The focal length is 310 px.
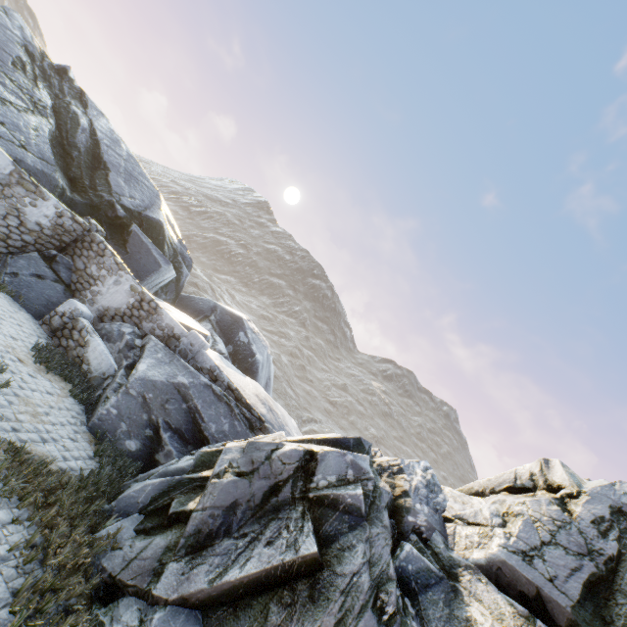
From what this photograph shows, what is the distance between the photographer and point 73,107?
15180 millimetres

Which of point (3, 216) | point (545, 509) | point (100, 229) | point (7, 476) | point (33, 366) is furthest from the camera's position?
point (100, 229)

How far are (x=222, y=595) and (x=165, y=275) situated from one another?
47.8ft

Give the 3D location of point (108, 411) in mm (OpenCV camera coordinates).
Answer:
(-5179, 2484, 7910)

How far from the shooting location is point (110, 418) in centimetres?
788

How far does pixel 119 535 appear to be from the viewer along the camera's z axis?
537cm

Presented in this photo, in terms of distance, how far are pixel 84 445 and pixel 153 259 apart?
31.6 feet

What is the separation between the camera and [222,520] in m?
5.24

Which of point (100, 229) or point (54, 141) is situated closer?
point (100, 229)

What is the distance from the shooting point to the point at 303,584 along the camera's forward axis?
4.57 m

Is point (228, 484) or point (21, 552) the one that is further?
point (228, 484)

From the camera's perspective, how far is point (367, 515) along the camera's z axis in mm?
5590

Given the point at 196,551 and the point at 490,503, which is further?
the point at 490,503

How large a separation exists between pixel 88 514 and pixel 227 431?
3803 mm

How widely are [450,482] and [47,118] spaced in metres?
86.4

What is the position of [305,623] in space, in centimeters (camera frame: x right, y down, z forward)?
(-11, 406, 411)

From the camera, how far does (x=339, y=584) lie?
14.6 ft

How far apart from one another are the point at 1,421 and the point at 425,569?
25.4 feet

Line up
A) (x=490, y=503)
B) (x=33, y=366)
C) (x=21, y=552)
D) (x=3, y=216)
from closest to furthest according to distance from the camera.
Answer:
(x=21, y=552) → (x=490, y=503) → (x=33, y=366) → (x=3, y=216)

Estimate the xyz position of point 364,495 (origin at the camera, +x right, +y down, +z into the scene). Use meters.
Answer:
(0.95, 3.35, 5.78)

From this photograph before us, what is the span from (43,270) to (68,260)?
2.85 feet

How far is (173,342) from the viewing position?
10562 mm

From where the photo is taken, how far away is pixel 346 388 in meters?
68.2
